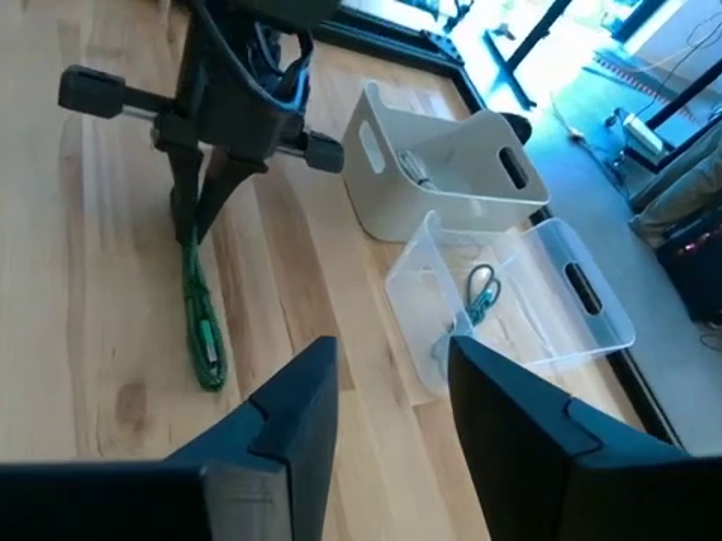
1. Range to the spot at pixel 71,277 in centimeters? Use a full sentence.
The distance from the camera to the spot at pixel 71,277 comes out to 30.9cm.
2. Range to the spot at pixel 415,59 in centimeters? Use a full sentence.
The distance from the camera to the spot at pixel 415,59 comes out to 69.5cm.
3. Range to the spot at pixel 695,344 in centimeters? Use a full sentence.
The distance from the camera to the spot at pixel 695,344 comes out to 243.1cm.
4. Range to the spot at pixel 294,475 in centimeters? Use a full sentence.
The distance from the camera to the spot at pixel 294,475 comes out to 6.1cm.
